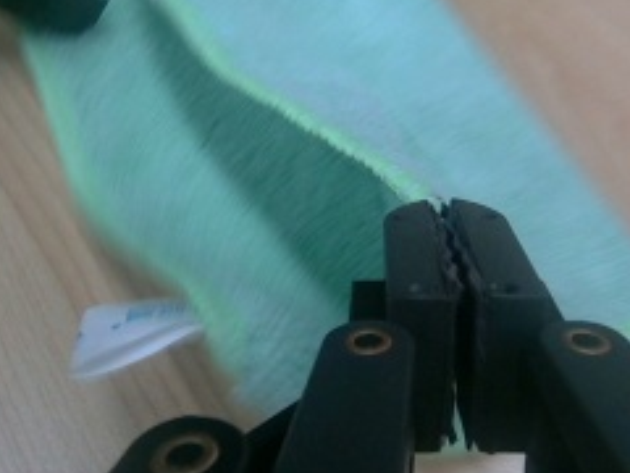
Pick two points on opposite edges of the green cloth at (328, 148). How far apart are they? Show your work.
Real span ~ 14.0 cm
Opposite edges: (169, 277), (469, 34)
Apparent span = sqrt((469 - 169)**2 + (277 - 34)**2) = 386 px
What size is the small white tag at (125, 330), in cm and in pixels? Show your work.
Real span ~ 3.4 cm
Opposite edges: (74, 351), (188, 305)
Apparent span = sqrt((188 - 74)**2 + (351 - 305)**2) = 123 px
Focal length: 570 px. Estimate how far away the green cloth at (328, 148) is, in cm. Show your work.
Distance from the camera = focal length * real span / apparent span = 570 * 14.0 / 386 = 20.7 cm
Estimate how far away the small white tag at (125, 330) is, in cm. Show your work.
Distance from the camera = focal length * real span / apparent span = 570 * 3.4 / 123 = 15.8 cm
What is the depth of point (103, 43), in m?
0.22
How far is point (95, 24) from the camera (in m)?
0.22
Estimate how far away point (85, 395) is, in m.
0.15
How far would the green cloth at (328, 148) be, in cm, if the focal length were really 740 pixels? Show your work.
Distance from the camera = focal length * real span / apparent span = 740 * 14.0 / 386 = 26.8 cm
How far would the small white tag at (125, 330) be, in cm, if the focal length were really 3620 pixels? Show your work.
Distance from the camera = focal length * real span / apparent span = 3620 * 3.4 / 123 = 100.1 cm
